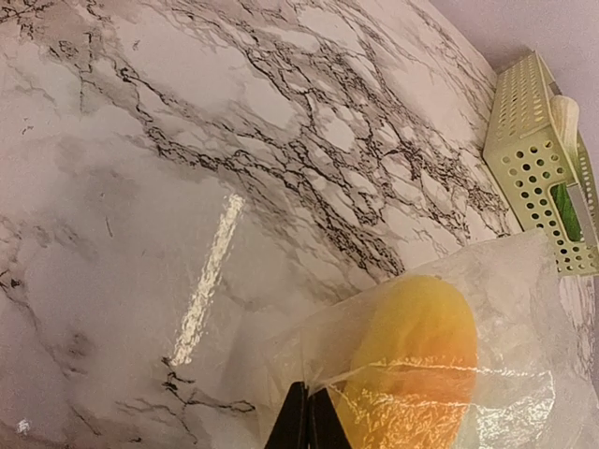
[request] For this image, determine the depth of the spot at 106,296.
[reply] approximately 3.9 inches
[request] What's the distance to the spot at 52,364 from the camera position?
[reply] approximately 3.2 inches
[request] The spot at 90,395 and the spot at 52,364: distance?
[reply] approximately 0.7 inches
